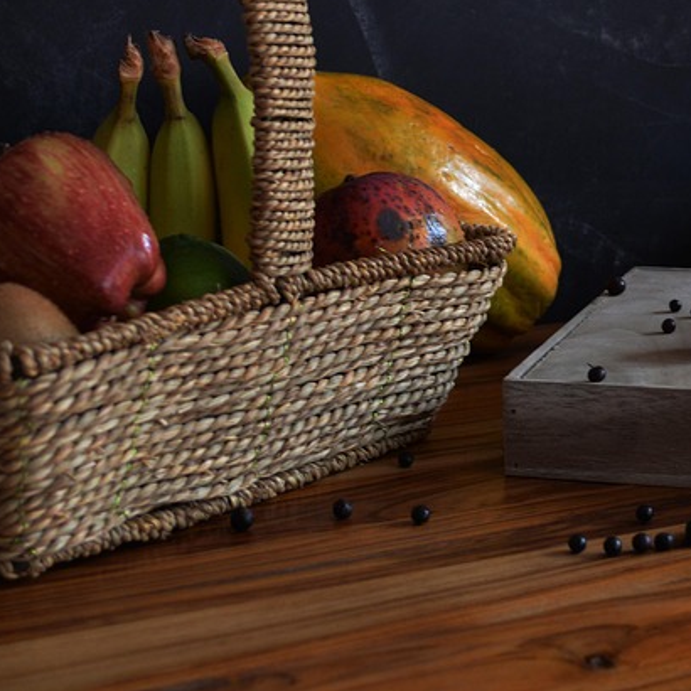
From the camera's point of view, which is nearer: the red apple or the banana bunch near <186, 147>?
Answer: the red apple
